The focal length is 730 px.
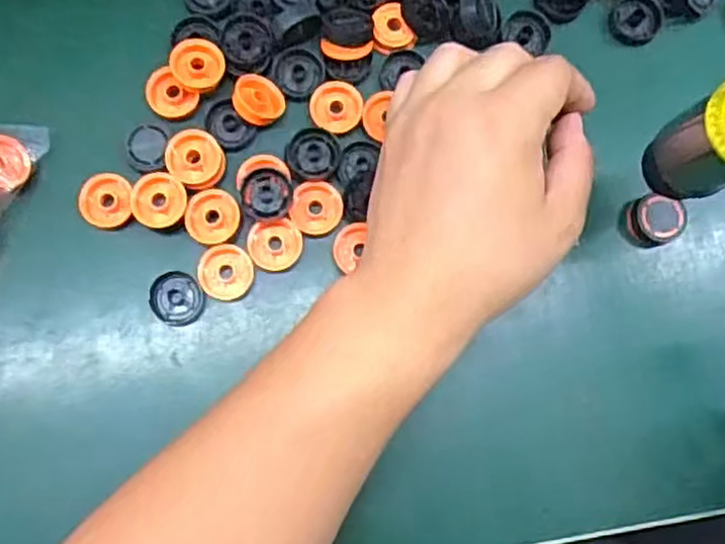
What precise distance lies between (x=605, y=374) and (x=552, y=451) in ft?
0.15

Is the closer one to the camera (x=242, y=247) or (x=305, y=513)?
(x=305, y=513)

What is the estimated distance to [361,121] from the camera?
14.06 inches

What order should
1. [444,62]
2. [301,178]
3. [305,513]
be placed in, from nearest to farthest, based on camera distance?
1. [305,513]
2. [444,62]
3. [301,178]

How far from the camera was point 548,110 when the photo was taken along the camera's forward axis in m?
0.29

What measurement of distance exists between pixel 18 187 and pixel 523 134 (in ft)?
0.76

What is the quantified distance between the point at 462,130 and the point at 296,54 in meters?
0.12

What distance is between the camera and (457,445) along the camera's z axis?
1.140 feet

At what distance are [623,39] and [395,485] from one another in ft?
0.85

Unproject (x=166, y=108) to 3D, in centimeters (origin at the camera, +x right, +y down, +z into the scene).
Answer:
(-9.8, -8.2, 35.8)

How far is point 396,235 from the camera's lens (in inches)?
11.69

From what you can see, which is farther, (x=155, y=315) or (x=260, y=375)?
(x=155, y=315)

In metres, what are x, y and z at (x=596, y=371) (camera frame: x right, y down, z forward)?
(0.115, 0.049, 0.363)

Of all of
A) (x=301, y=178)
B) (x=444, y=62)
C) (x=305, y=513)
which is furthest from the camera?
(x=301, y=178)

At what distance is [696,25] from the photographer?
15.41 inches

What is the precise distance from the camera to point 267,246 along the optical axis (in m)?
0.35

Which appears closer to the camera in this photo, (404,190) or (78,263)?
(404,190)

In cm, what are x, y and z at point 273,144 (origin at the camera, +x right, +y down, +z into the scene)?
(-4.4, -6.3, 35.5)

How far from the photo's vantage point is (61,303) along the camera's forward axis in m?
0.34

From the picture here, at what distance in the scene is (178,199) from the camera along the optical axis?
1.111 ft

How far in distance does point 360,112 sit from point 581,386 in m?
0.17

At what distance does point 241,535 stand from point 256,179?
0.530 ft

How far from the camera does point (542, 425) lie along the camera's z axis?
35.5 cm
